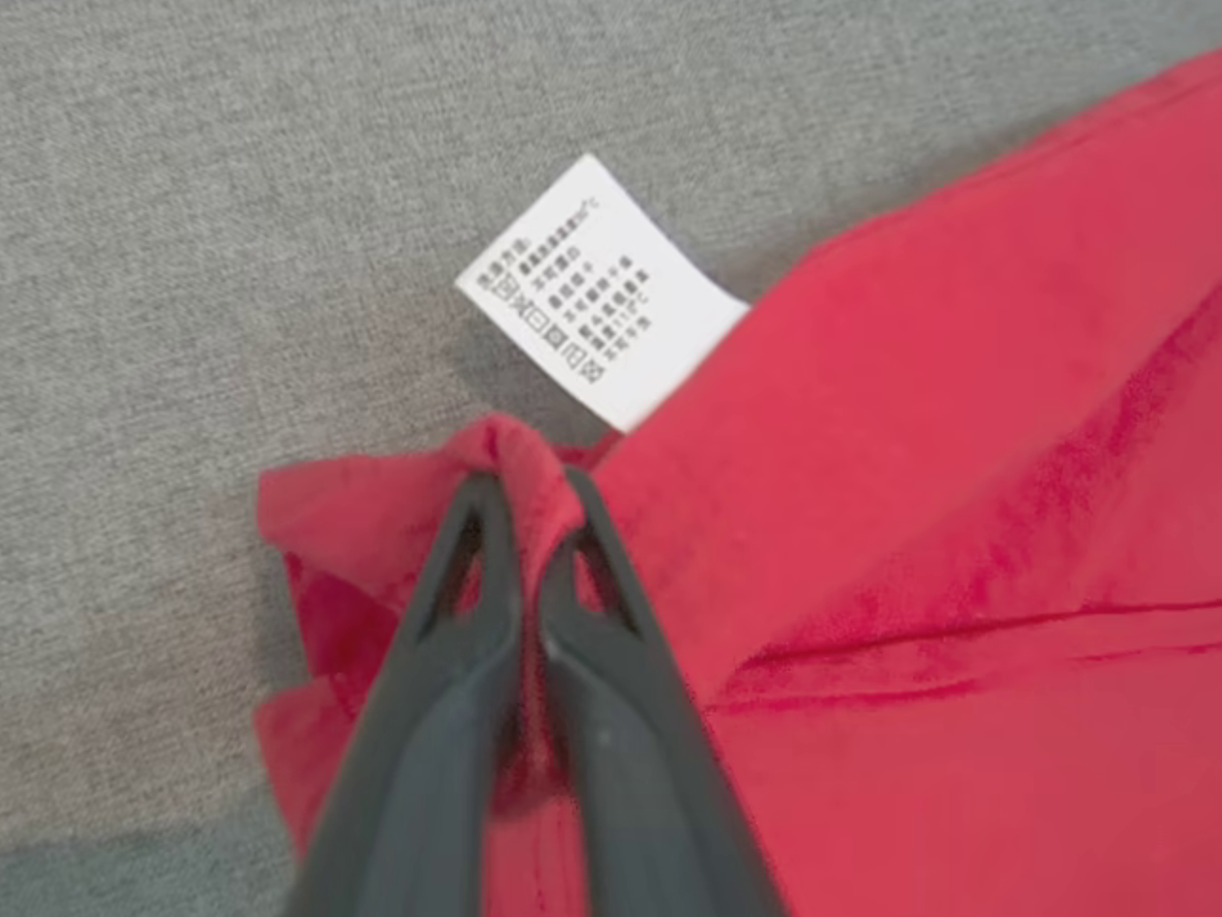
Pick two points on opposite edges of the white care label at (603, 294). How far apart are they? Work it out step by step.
Actual span ≈ 2.6 cm
Edges: (537, 362), (662, 235)
Span in pixels = sqrt((662 - 537)^2 + (362 - 235)^2) = 178 px
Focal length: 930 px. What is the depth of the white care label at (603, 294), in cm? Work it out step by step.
Distance from the camera = focal length * actual span / span in pixels = 930 * 2.6 / 178 = 13.6 cm
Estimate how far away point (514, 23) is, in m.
0.174
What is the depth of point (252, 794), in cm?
15.0
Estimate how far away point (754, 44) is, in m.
0.186
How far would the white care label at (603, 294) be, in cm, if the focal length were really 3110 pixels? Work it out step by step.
Distance from the camera = focal length * actual span / span in pixels = 3110 * 2.6 / 178 = 45.4 cm
